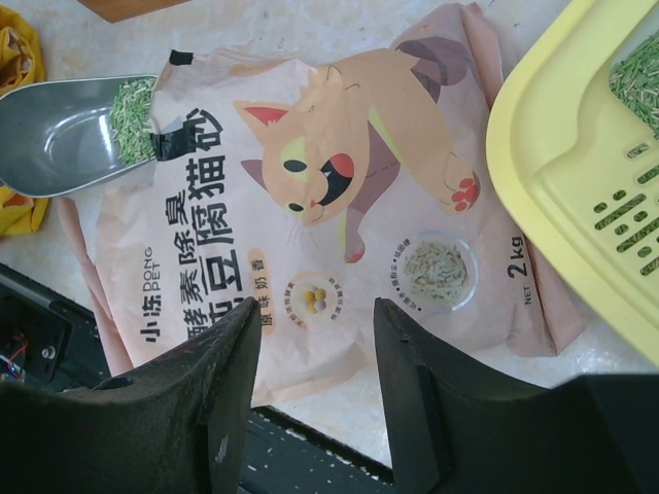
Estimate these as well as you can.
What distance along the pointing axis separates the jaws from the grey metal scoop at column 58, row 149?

Looks like 7.2 in.

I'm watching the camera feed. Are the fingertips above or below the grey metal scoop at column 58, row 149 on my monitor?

In the photo, the fingertips are below the grey metal scoop at column 58, row 149.

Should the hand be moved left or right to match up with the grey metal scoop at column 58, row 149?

From what I can see, left.

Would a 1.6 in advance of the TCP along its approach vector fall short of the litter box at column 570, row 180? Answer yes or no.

yes

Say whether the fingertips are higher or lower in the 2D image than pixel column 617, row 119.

The fingertips are lower in the 2D image.

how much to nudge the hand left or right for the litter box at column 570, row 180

4.6 in to the right, roughly.

